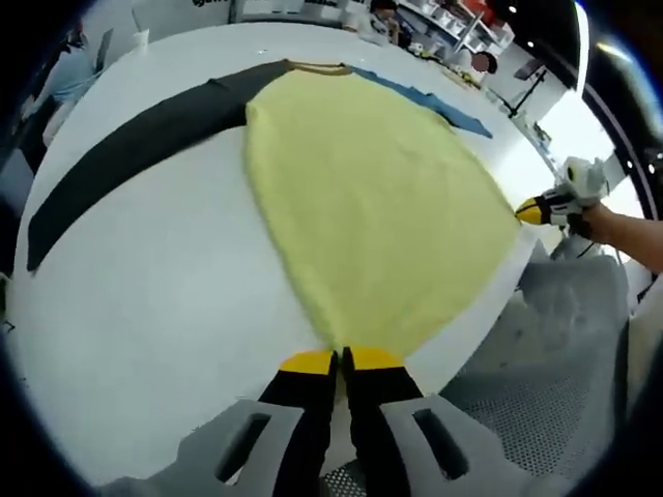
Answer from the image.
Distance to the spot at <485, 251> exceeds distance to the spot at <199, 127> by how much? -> 0.042 metres.
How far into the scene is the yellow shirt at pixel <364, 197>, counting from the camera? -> 0.177 metres.
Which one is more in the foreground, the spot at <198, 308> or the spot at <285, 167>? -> The spot at <198, 308>.
